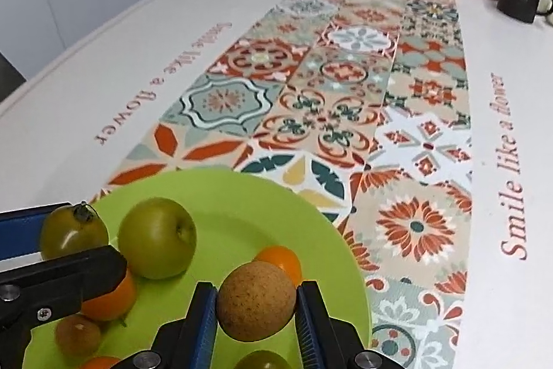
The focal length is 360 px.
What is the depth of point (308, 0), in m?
0.524
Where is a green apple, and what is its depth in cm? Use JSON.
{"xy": [157, 232], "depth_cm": 19.6}
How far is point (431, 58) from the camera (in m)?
0.385
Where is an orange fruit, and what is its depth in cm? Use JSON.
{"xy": [284, 256], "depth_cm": 19.6}
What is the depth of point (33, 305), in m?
0.086
